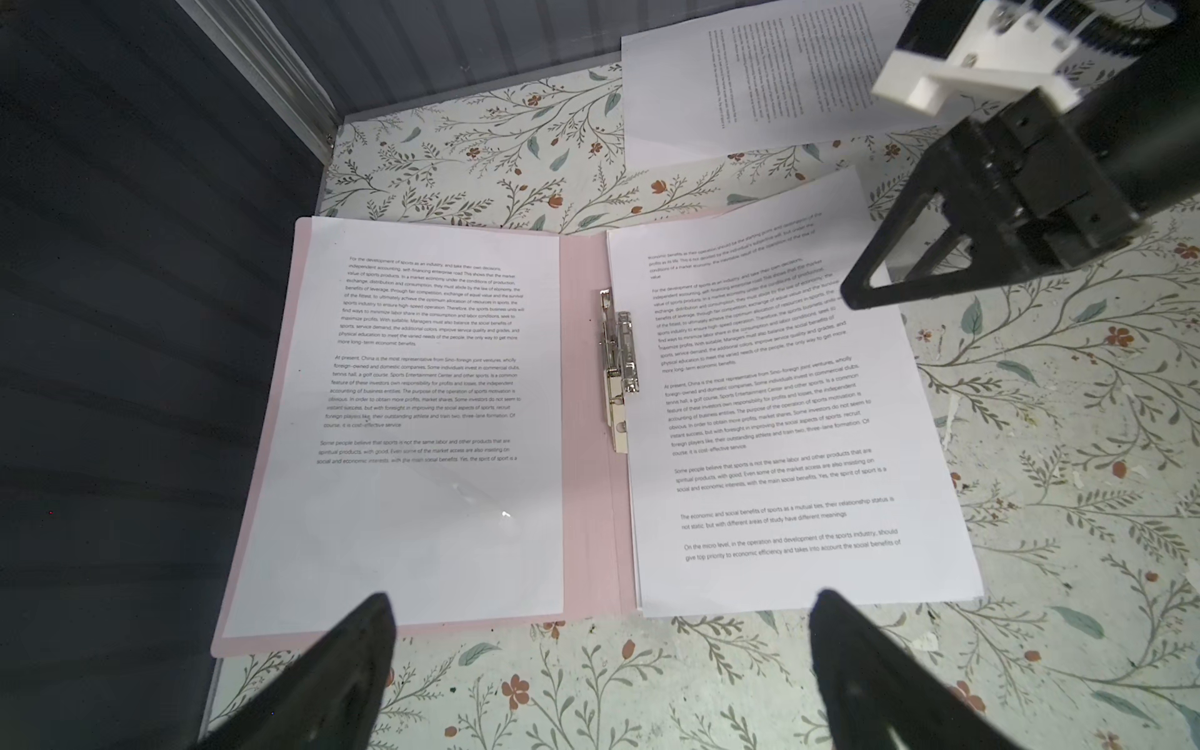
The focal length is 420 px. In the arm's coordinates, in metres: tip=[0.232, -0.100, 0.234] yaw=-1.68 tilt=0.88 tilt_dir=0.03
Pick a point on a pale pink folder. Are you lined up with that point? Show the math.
Pale pink folder: at (597, 527)
Where the gripper would land if lowered straight down: (650, 584)
Offset right in the picture ≈ -0.037 m
Offset up in the picture ≈ 0.036 m
Picture right, in the arm's axes = (cos(yaw), sin(yaw)) = (cos(-1.68), sin(-1.68)) = (-0.109, -0.994)
Picture up, in the arm's axes = (-sin(yaw), cos(yaw)) = (0.994, -0.109)
Move = offset right * picture right + offset up * picture up = -0.037 * (-0.109, -0.994) + 0.036 * (0.994, -0.109) = (0.040, 0.033) m
Goal = tip + move = (0.232, -0.100) + (0.040, 0.033) = (0.272, -0.067) m
Distance to move = sqrt(0.040^2 + 0.033^2) = 0.052 m
Lined up (within 0.02 m)? 0.052 >= 0.02, so no
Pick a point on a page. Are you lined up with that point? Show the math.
Page: at (794, 493)
Where the gripper would land if lowered straight down: (650, 584)
Offset right in the picture ≈ 0.106 m
Offset up in the picture ≈ 0.055 m
Picture right, in the arm's axes = (cos(yaw), sin(yaw)) = (cos(-1.68), sin(-1.68)) = (-0.109, -0.994)
Picture up, in the arm's axes = (-sin(yaw), cos(yaw)) = (0.994, -0.109)
Move = offset right * picture right + offset up * picture up = 0.106 * (-0.109, -0.994) + 0.055 * (0.994, -0.109) = (0.043, -0.111) m
Goal = tip + move = (0.232, -0.100) + (0.043, -0.111) = (0.275, -0.211) m
Distance to move = sqrt(0.043^2 + (-0.111)^2) = 0.119 m
Lined up (within 0.02 m)? 0.119 >= 0.02, so no
